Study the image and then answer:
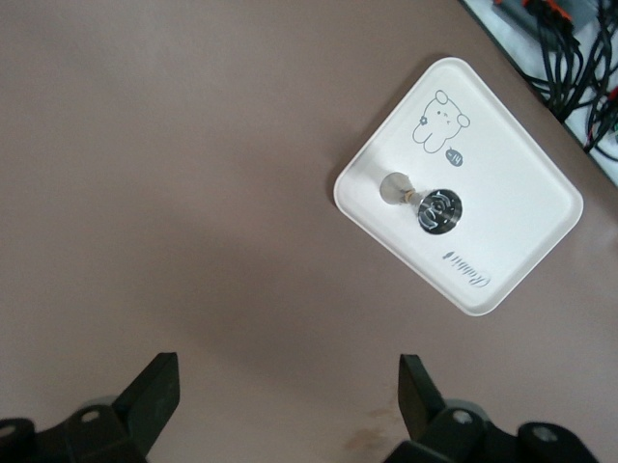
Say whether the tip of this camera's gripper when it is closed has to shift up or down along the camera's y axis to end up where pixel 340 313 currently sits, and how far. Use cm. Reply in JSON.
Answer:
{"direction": "down", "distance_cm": 4.5}

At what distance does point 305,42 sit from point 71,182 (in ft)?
0.97

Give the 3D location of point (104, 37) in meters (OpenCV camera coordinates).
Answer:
(-0.205, -0.197, 0.367)

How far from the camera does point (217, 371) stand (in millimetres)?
512

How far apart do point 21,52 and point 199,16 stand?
0.17m

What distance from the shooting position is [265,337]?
0.51 m

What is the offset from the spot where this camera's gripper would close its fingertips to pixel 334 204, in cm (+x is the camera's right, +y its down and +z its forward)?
(3.8, -10.1, 29.7)

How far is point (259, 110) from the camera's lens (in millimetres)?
412

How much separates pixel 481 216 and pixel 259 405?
0.41 m

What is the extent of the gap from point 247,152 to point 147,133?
10.9 cm

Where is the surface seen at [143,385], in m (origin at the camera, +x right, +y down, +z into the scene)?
(-0.056, 0.050, 0.123)

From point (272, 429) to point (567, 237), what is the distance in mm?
515

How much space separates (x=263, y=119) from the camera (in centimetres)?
41.6

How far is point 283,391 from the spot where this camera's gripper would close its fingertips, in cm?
41.2

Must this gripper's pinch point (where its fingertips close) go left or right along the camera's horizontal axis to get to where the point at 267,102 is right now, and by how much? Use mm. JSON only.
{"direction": "left", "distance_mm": 38}

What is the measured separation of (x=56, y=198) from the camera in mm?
409

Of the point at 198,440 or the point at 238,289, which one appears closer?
the point at 238,289

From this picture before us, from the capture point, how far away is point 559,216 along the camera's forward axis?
0.52 m

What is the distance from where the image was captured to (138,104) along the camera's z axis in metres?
0.39

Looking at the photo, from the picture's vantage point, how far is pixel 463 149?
46.3cm

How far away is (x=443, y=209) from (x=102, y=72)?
1.204 feet

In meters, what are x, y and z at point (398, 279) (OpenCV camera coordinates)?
(0.118, 0.060, 0.510)

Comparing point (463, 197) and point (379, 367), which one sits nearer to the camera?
point (463, 197)

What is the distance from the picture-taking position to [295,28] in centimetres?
39.2

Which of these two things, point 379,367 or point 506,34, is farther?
point 379,367

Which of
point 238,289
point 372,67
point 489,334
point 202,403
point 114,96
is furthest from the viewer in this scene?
point 489,334

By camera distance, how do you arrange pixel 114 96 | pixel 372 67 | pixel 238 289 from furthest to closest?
pixel 238 289, pixel 372 67, pixel 114 96
